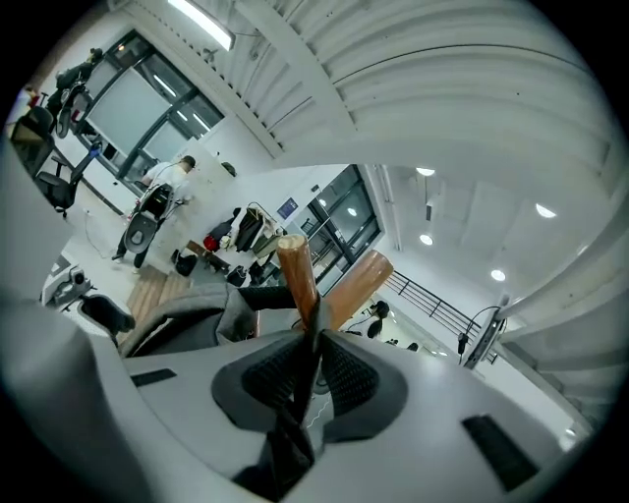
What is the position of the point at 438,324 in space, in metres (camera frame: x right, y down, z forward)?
(4.518, 2.591, 4.134)

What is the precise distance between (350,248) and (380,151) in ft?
15.607

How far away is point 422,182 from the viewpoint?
10.801ft

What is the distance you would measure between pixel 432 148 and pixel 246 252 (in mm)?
3215

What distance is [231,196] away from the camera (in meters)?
2.404

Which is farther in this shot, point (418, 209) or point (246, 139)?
point (418, 209)

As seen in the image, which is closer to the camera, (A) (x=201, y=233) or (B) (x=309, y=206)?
(A) (x=201, y=233)

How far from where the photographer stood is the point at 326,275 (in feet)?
18.187

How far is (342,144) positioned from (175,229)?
2600 mm

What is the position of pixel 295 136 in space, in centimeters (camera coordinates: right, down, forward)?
(-27.3, -174.0, 187.0)

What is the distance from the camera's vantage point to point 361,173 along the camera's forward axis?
4.200 meters

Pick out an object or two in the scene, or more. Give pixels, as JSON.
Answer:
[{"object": "brown wooden coat rack", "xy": [295, 271]}]

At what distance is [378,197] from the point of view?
4.648 metres

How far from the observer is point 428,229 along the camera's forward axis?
4.381 m

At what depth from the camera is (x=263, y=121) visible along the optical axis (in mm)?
1964

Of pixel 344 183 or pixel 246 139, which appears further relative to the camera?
pixel 344 183

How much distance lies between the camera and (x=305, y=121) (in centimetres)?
147.5

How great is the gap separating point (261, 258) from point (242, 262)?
43.5cm
